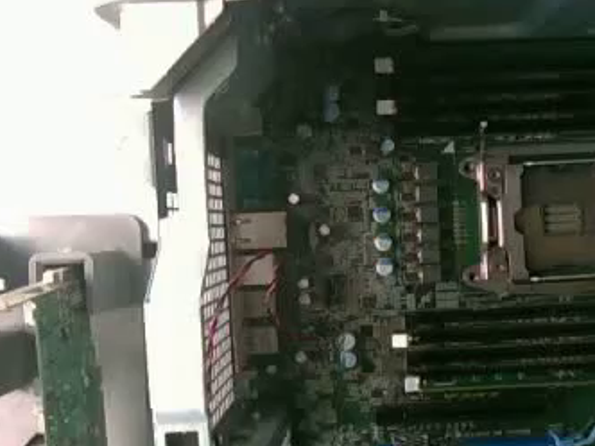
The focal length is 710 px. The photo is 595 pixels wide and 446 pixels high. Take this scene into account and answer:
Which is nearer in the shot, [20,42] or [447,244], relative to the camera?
[447,244]

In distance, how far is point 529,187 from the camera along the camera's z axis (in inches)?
13.58

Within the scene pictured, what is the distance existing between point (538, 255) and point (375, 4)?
0.148 m

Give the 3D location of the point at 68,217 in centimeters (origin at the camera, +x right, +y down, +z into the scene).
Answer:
(-11.8, -0.3, 39.1)

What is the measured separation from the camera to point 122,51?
8.75 inches

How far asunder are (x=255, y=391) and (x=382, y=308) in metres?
0.074

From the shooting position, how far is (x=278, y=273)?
13.59 inches

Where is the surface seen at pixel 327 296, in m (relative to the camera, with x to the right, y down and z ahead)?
(0.015, 0.037, 0.357)

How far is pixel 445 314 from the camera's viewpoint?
0.348 m

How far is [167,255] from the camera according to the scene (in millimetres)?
226

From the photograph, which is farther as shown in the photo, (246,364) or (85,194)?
(85,194)

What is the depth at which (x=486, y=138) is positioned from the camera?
0.349m

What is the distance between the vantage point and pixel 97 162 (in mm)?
392

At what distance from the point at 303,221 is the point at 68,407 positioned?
137 mm

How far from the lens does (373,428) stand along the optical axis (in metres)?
0.357

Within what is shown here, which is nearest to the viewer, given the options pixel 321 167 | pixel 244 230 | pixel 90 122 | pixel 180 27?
pixel 180 27

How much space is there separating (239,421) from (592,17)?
0.800 ft

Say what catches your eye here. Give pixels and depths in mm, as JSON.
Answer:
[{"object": "gpu", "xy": [70, 434], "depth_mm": 328}, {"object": "CPU socket", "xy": [563, 221], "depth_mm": 343}]
